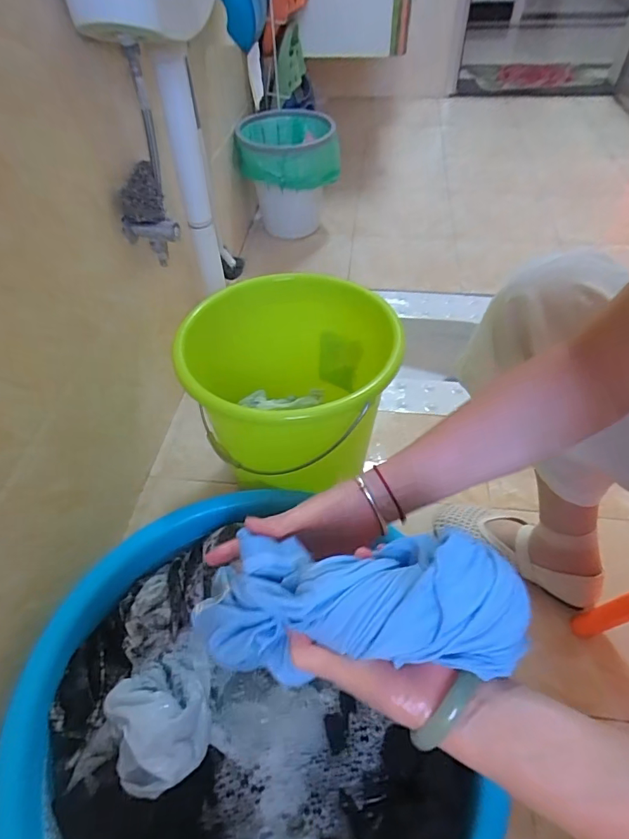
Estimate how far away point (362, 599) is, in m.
0.30
